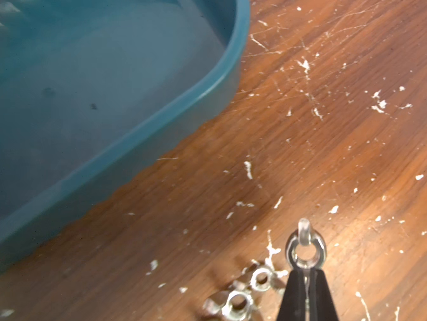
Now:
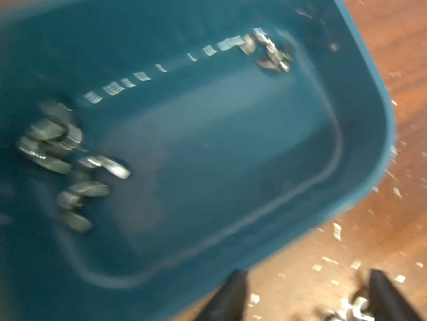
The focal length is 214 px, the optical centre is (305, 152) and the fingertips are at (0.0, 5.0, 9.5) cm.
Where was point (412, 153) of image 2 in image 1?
[328, 64]
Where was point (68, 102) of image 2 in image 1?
out of view
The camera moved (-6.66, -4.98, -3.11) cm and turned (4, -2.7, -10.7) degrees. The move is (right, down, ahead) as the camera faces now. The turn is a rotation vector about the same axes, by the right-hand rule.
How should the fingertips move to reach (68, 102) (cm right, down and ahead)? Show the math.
Same point in image 1: out of view, so can't triangulate
Estimated depth ≈ 15.6 cm
Right of the camera = (x - centre x) * depth / focal length = (68 - 305) * 15.6 / 214 = -17.3 cm
Down from the camera = (y - centre y) * depth / focal length = (102 - 152) * 15.6 / 214 = -3.6 cm
From the fingertips = (right, down, depth) - fingertips = (-17.3, -3.6, 15.6) - (0.0, 5.0, 9.5) = (-17.3, -8.6, 6.1) cm
Is that point where the fingertips would close? no
